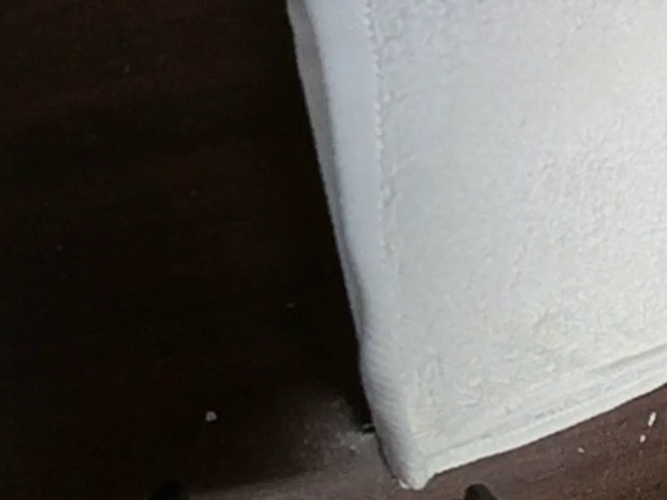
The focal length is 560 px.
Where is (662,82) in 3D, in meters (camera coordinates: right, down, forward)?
(0.102, -0.051, 0.148)

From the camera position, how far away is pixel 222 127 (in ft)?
0.390

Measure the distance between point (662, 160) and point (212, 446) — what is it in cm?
15.0

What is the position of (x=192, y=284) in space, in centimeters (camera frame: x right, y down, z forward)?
(-3.1, 0.8, 12.1)

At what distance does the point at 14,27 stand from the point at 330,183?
80 millimetres

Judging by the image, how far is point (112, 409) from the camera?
118 mm

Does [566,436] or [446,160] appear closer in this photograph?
[446,160]

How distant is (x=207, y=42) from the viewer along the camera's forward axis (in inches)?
4.57

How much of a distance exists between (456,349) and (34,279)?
0.100m

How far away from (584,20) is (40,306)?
0.519ft

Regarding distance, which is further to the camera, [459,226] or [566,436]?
[566,436]

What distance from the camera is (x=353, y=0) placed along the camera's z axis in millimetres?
115

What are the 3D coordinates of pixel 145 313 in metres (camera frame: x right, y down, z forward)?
(-0.041, 0.014, 0.118)

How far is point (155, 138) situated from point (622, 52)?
13.1 cm

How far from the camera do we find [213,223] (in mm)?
121

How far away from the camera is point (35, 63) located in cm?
10.6

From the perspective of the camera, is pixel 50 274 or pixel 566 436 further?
pixel 566 436

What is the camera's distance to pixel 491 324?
5.34 inches

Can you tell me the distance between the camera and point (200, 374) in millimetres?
123

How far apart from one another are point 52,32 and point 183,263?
0.060 meters

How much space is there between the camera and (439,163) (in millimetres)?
128
